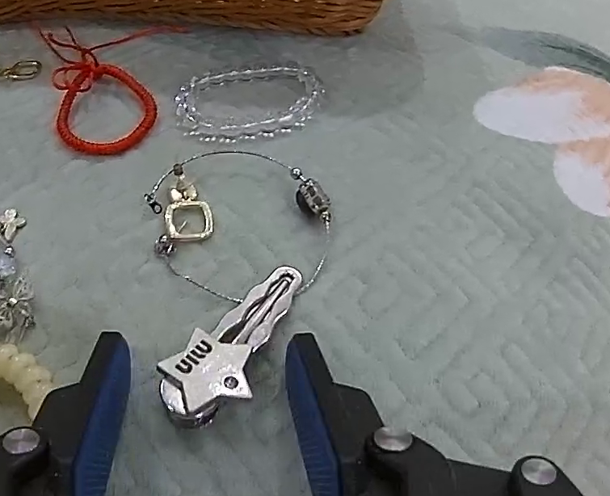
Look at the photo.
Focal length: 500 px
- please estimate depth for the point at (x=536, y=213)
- 18 centimeters
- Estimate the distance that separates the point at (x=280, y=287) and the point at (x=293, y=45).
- 15 centimeters
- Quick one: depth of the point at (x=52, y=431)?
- 8 centimeters
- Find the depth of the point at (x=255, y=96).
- 20 centimeters
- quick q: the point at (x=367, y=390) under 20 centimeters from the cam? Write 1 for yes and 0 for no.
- 1
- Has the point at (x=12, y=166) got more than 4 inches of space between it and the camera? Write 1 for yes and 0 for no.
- 1
